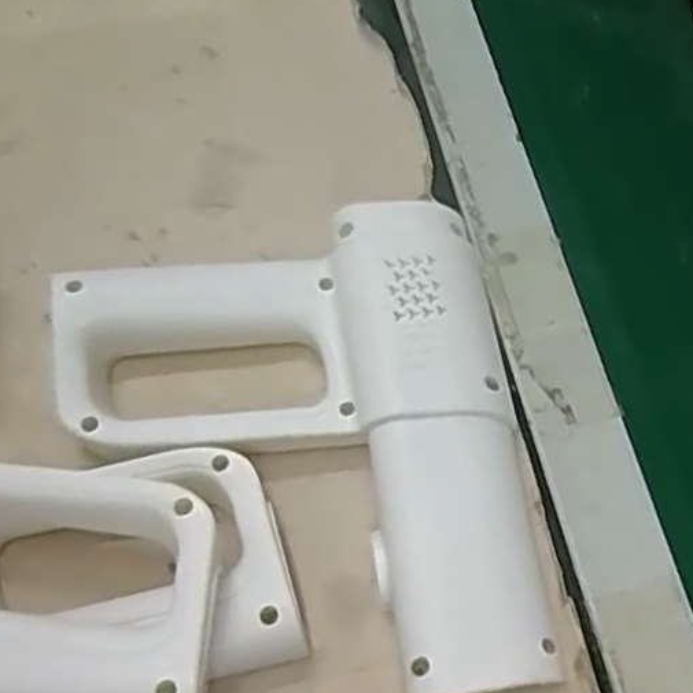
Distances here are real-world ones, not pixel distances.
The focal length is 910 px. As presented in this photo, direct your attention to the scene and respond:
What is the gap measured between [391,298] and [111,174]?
15.8cm

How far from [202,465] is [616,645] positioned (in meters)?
0.176

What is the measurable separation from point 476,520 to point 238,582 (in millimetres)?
93

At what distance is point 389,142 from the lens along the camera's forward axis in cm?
43.7

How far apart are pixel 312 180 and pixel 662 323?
0.177 m

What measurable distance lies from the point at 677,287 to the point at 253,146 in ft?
0.700

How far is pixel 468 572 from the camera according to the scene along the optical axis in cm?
34.0

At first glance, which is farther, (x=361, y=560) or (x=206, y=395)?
(x=206, y=395)

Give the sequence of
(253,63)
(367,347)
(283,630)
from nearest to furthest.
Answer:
(283,630)
(367,347)
(253,63)

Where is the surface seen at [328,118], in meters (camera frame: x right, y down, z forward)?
(-0.007, -0.110, 0.446)

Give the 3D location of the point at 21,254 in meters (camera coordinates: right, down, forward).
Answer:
(-0.141, -0.040, 0.418)

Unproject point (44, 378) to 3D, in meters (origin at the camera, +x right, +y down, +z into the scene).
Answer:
(-0.128, 0.014, 0.408)

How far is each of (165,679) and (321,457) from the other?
0.102 m

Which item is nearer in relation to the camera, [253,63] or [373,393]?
[373,393]

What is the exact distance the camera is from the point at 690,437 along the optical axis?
1.258 ft

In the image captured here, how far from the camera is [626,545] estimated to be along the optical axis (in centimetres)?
35.8

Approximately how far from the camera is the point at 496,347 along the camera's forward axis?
370mm

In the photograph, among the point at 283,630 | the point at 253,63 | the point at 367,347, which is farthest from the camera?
the point at 253,63

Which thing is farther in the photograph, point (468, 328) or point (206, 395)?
point (206, 395)

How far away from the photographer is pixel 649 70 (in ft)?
1.524

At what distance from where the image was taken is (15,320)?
0.411m

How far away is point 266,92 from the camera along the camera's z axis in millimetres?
462

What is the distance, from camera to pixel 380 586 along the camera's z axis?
348mm
